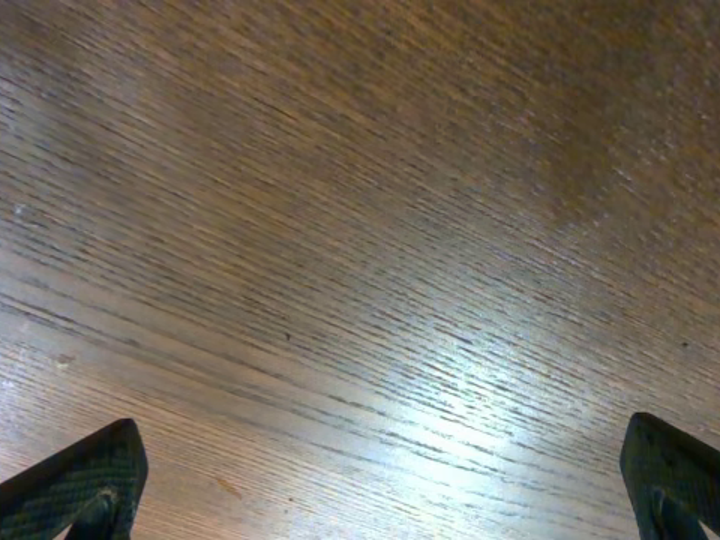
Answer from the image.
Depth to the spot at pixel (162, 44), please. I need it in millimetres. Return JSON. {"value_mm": 98}
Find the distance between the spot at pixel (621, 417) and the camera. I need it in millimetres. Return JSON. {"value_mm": 139}
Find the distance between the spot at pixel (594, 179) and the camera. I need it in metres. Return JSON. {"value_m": 0.105}
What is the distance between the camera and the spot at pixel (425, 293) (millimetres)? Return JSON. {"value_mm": 122}
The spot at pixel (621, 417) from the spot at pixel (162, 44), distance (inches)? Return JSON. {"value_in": 6.0}
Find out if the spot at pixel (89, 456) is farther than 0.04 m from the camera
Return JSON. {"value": true}
